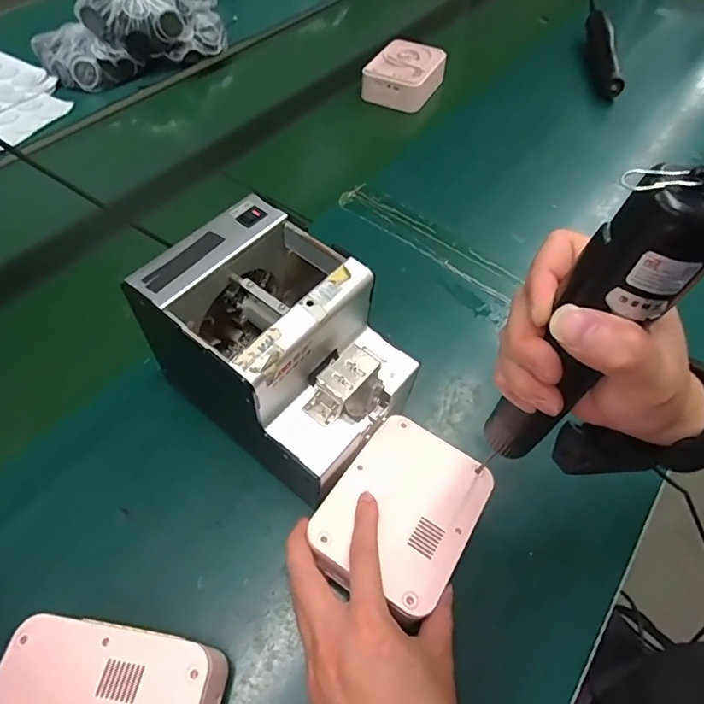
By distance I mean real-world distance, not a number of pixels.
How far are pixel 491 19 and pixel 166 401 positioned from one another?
1.464 m

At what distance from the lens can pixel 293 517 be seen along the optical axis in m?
0.396

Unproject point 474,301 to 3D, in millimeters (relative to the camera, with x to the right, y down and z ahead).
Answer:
(133, -55, 531)

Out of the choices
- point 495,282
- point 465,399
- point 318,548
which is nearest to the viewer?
point 318,548

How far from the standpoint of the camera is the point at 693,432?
0.862 feet

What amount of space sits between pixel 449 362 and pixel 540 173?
0.375 metres

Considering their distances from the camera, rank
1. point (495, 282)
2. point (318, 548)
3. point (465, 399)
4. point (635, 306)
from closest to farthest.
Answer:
point (635, 306) → point (318, 548) → point (465, 399) → point (495, 282)

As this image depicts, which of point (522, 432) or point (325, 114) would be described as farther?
point (325, 114)

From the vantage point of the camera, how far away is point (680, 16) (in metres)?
0.924

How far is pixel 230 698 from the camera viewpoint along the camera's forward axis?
12.94 inches

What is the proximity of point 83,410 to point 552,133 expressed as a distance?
2.353 feet

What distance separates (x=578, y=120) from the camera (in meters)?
0.734

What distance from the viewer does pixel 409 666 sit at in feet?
0.869

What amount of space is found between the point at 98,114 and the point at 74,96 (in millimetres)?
36

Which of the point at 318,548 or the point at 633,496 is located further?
the point at 633,496

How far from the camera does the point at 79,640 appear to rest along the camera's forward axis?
29.5cm

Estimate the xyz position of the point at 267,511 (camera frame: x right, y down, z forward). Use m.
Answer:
(-0.068, 0.130, 0.398)

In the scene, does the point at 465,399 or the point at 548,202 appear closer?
the point at 465,399

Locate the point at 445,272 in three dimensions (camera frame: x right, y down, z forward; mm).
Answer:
(105, -88, 548)

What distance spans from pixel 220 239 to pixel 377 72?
20.51 inches

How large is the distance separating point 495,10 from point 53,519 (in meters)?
1.573

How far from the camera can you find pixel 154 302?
320 millimetres

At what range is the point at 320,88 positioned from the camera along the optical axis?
1.001 metres
